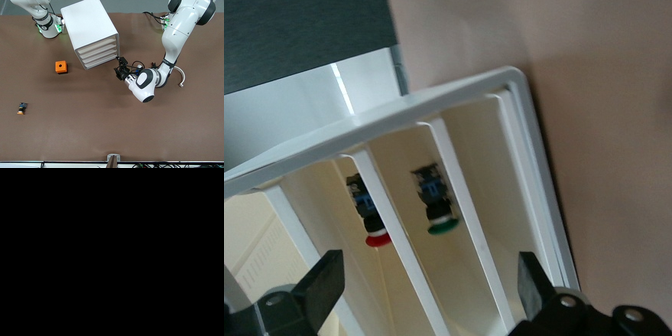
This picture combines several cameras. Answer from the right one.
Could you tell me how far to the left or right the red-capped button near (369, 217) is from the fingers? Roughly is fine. left: 7 cm
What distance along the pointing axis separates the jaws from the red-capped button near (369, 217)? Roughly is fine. 15 cm
